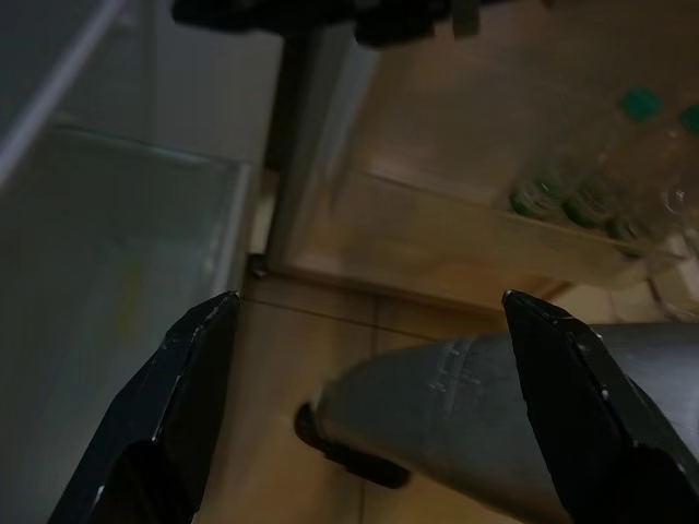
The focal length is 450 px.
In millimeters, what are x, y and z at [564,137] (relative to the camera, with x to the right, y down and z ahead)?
(207, -120, 432)

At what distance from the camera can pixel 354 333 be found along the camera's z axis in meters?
0.823

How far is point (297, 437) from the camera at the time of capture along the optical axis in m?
0.699

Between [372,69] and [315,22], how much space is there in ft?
0.786

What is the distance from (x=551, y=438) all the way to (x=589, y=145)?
420 mm

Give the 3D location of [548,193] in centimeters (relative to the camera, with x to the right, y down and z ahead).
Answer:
(20.9, -7.0, 47.3)

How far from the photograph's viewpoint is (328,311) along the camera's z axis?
32.59 inches

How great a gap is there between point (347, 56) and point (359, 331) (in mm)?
528

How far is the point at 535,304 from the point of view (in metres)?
0.100

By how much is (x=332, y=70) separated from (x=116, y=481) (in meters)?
0.421

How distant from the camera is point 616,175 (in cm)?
44.3

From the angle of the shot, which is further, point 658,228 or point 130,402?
point 658,228

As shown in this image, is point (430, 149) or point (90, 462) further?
point (430, 149)

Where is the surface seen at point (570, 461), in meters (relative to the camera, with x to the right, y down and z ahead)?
(0.039, 0.037, 0.079)

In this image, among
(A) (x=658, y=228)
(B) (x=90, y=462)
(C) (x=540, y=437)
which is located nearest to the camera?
(B) (x=90, y=462)

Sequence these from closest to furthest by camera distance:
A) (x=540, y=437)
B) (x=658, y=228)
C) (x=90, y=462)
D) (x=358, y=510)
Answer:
(x=90, y=462), (x=540, y=437), (x=658, y=228), (x=358, y=510)

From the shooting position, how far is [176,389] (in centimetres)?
7.2

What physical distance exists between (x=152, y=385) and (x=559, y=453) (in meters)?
0.074

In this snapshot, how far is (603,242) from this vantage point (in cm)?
50.1

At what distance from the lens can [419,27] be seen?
0.593 feet

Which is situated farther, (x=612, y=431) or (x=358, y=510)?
(x=358, y=510)

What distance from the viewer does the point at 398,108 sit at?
0.451m
